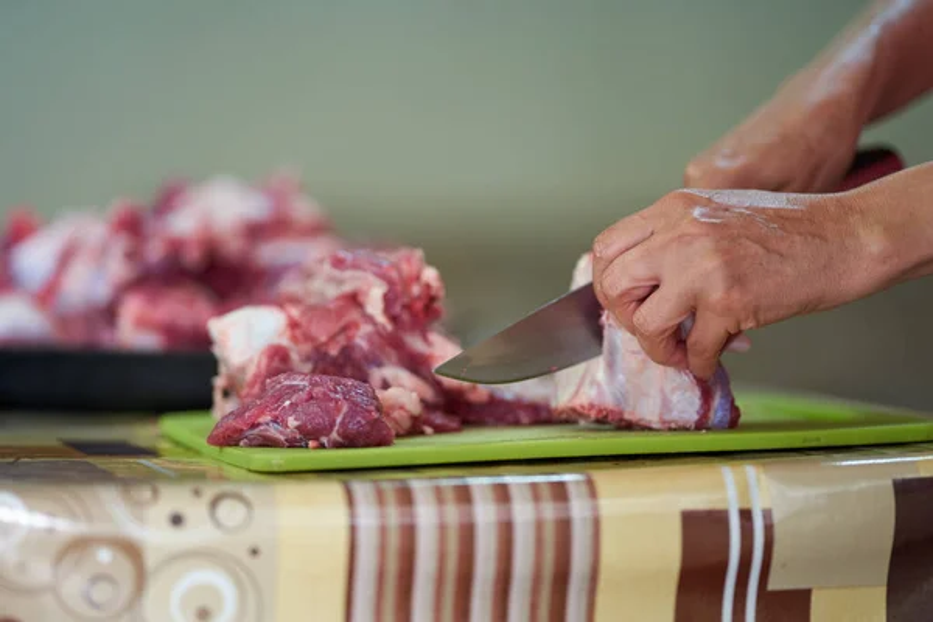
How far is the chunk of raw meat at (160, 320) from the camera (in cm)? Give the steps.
Edge pixels: (115, 310), (219, 310)
Real size ~ 7.5 cm
Size in pixels = 219 - 115 = 104 px
Focal length ~ 2320 px
Distance = focal length * real size / size in pixels = 2320 * 7.5 / 104 = 167.3 cm
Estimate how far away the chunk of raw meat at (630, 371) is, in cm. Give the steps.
Edge pixels: (589, 360), (735, 426)
Real size ~ 8.5 cm
Size in pixels = sqrt((735 - 589)**2 + (426 - 360)**2) = 160 px
Distance = focal length * real size / size in pixels = 2320 * 8.5 / 160 = 123.2 cm
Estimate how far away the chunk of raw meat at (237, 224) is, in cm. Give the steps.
Edge pixels: (147, 241), (323, 213)
Real size ~ 13.9 cm
Size in pixels = sqrt((323 - 147)**2 + (241 - 213)**2) = 178 px
Distance = focal length * real size / size in pixels = 2320 * 13.9 / 178 = 181.2 cm
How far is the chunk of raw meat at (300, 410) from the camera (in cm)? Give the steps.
Edge pixels: (208, 434), (395, 436)
Real size ~ 9.3 cm
Size in pixels = sqrt((395 - 208)**2 + (436 - 434)**2) = 187 px
Distance = focal length * real size / size in pixels = 2320 * 9.3 / 187 = 115.4 cm
